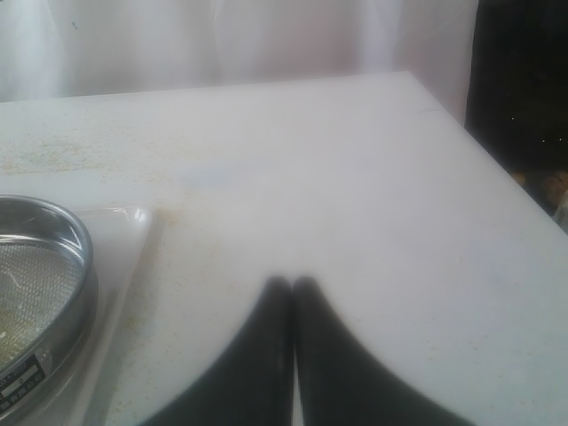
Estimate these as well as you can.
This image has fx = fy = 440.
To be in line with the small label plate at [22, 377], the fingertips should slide 6 inches left.
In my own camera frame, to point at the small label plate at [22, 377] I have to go down.
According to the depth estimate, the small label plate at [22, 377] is 10 inches from the camera.
